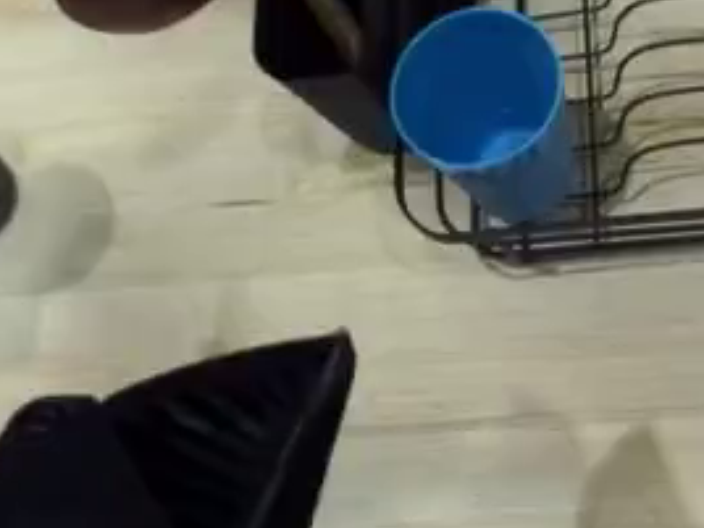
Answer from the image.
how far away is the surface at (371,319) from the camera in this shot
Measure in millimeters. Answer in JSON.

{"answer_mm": 526}

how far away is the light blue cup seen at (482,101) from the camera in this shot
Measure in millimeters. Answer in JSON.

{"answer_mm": 477}

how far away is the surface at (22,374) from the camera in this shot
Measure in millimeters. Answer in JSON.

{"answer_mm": 585}

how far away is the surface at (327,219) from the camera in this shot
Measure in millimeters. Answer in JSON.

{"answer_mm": 551}

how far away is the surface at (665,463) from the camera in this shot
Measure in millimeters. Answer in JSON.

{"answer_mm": 453}

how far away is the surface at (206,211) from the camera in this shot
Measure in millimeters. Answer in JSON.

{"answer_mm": 577}

